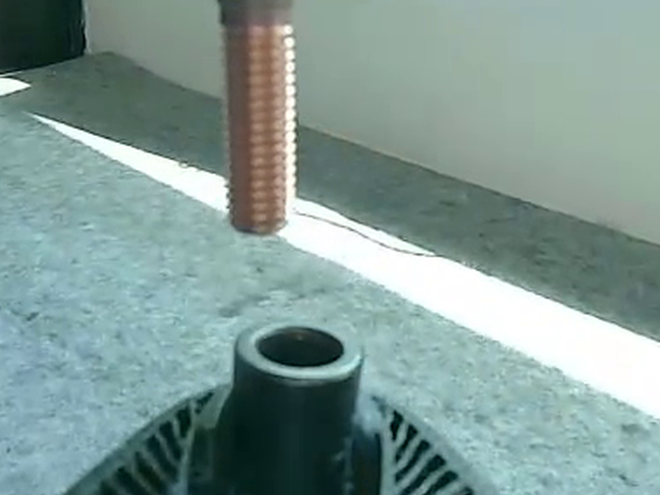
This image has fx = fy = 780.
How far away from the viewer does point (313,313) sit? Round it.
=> 15 inches.
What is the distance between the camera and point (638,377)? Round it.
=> 14 inches.
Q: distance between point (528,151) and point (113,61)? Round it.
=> 17 inches.
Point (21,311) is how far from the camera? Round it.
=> 15 inches.
